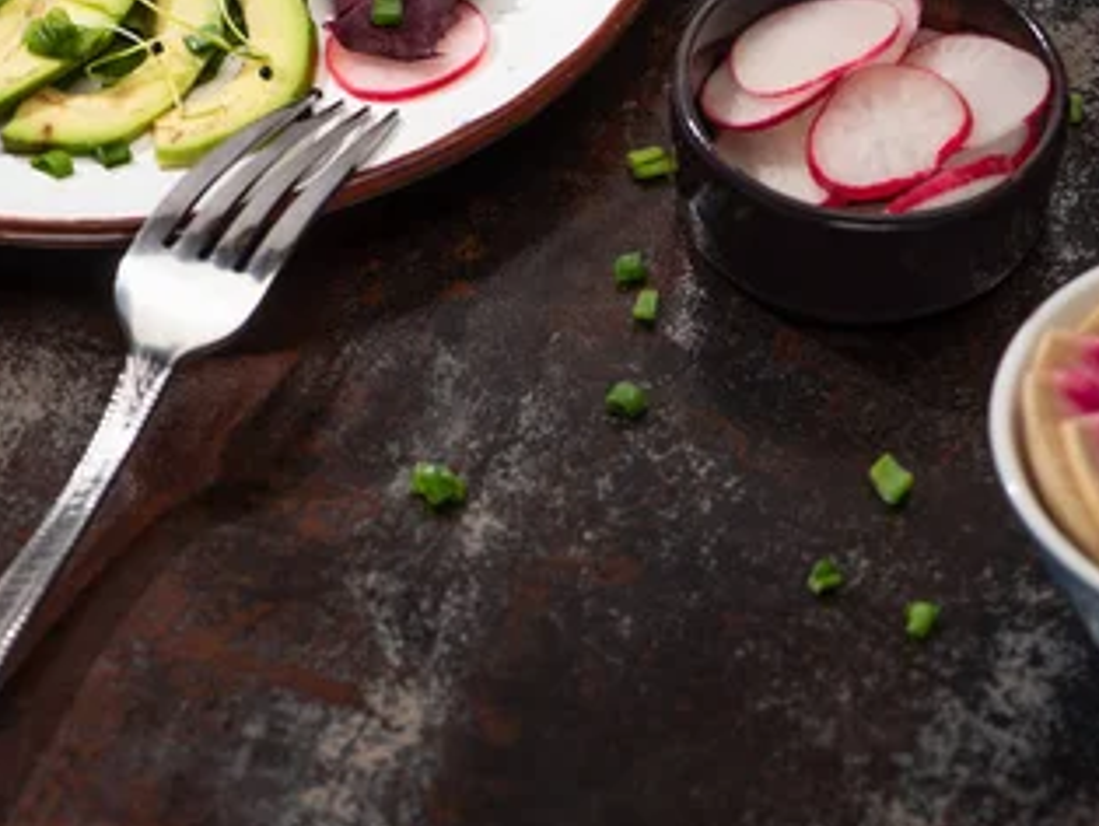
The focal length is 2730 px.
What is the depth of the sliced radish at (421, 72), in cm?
214.9
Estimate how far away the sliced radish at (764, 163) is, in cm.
204.3
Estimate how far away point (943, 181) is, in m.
2.000
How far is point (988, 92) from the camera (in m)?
2.043
